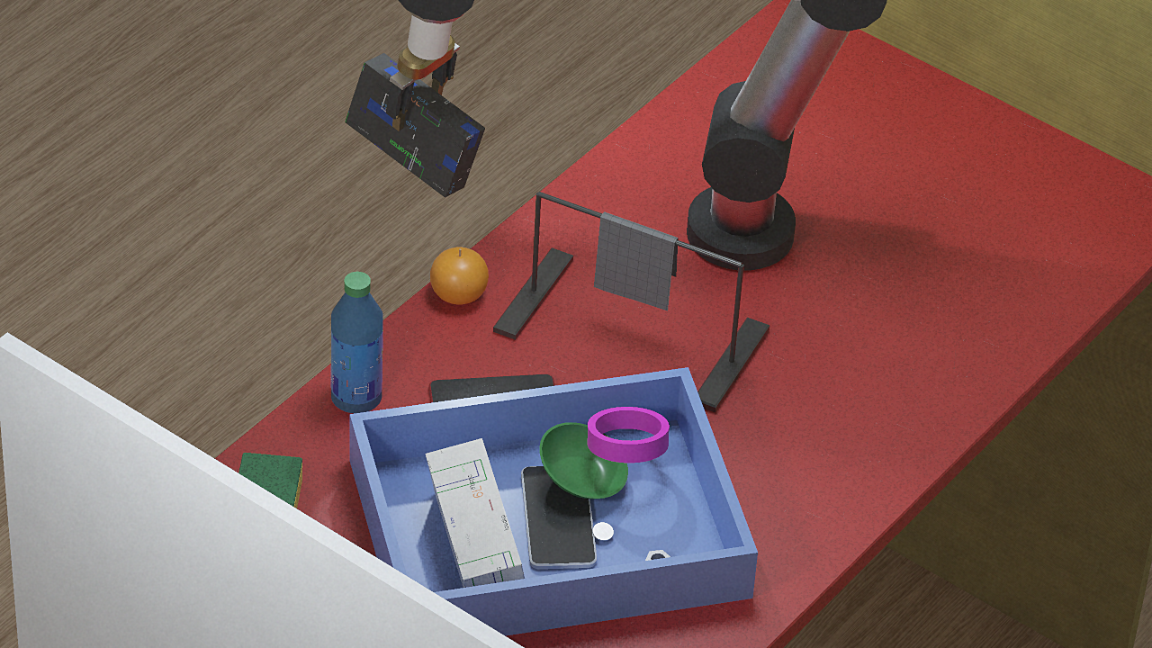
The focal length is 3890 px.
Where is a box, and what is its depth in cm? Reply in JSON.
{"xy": [473, 515], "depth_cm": 432.5}
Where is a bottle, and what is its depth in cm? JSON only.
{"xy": [356, 347], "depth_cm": 446.9}
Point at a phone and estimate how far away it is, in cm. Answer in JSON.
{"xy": [556, 524], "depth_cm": 441.1}
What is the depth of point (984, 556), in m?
5.523
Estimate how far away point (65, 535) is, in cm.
413.5
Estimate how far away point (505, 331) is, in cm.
464.0
